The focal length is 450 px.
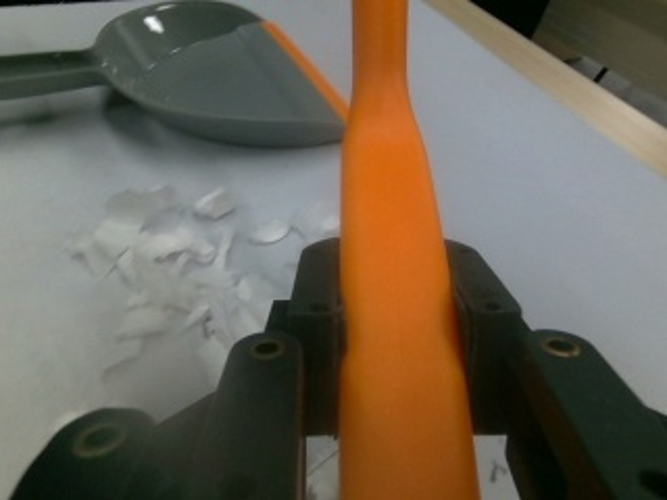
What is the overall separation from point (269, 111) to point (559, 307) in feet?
0.710

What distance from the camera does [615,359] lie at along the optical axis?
20.3 centimetres

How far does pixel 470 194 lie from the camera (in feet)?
0.895

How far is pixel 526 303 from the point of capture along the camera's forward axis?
8.70 inches

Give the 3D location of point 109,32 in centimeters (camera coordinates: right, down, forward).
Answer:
(-14.6, -14.3, 29.8)

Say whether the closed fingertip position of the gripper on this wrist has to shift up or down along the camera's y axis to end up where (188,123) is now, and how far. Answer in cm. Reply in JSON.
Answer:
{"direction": "up", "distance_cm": 8.1}

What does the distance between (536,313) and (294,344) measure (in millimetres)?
181

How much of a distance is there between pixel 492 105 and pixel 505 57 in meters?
0.133

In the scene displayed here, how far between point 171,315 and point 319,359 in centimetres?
14.4

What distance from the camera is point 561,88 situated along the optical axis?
16.03 inches

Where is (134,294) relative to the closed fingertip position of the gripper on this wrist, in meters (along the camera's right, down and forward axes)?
(-0.103, 0.014, 0.097)

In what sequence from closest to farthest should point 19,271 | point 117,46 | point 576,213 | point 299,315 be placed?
point 299,315, point 19,271, point 576,213, point 117,46

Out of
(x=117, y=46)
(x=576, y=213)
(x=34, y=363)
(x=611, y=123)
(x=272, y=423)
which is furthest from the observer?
(x=611, y=123)

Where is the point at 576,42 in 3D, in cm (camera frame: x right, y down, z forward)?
(79.1, -67.5, 144.2)

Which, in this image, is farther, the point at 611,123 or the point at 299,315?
the point at 611,123

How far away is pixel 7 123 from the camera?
285 mm

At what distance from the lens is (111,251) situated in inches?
8.78

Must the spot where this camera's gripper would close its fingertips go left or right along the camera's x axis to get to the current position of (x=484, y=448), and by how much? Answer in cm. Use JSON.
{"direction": "right", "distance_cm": 4.6}

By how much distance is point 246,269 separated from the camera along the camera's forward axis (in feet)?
0.729

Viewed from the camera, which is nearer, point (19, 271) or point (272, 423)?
point (272, 423)

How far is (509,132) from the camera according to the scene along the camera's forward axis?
32.1cm

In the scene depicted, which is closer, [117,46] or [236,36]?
[117,46]

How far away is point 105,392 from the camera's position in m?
0.178

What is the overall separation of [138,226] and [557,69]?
1.343 ft

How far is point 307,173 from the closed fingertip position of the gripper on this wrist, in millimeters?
173

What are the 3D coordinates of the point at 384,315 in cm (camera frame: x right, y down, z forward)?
(0.9, 1.1, 7.9)

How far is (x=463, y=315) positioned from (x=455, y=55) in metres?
0.378
